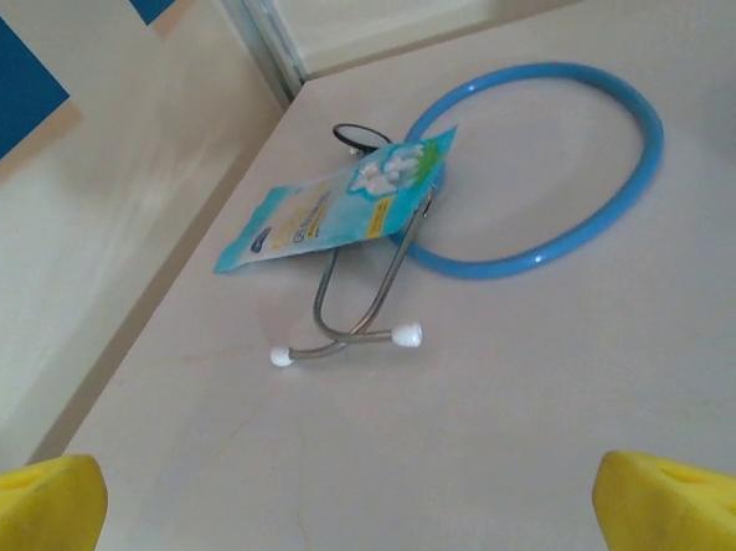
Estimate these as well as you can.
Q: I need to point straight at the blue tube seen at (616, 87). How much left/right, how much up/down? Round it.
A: Right: 6 inches, up: 2 inches.
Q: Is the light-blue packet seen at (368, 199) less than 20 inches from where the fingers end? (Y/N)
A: Y.
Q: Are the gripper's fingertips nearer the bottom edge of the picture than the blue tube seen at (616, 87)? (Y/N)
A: Y.
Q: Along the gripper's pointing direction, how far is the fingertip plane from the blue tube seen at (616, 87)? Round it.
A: Approx. 10 inches.
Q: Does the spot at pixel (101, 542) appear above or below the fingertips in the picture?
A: Below.
